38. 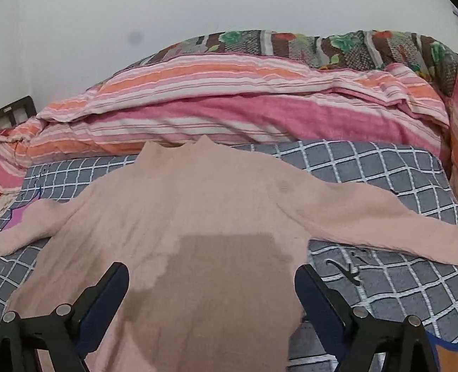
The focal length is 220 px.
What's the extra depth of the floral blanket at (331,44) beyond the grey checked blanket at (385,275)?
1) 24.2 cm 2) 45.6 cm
1)
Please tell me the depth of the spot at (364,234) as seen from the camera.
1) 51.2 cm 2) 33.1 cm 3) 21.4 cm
3)
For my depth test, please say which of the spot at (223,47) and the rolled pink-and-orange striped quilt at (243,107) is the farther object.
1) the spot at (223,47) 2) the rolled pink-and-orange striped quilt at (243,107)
1)
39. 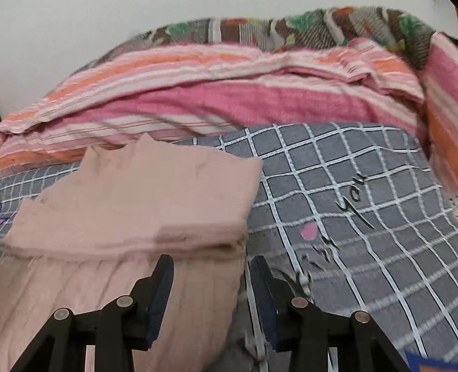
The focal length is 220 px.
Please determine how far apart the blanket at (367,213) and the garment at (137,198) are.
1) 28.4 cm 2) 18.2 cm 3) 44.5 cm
1)
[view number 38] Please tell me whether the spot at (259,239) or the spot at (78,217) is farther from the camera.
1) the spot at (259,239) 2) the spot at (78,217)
2)
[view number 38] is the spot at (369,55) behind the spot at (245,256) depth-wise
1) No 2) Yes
2)
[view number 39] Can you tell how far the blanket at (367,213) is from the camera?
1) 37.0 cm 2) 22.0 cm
2)
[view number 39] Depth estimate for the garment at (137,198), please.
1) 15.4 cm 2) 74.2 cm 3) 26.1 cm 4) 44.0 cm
3)
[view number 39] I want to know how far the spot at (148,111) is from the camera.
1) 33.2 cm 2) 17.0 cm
1)
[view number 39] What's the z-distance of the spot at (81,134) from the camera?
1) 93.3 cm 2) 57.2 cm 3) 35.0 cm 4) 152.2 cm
3)
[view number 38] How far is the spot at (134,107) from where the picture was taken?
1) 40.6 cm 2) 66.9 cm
1)
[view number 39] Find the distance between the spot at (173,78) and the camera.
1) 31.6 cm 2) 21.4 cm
1)
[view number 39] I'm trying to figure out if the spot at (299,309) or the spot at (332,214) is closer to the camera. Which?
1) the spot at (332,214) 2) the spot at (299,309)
2)
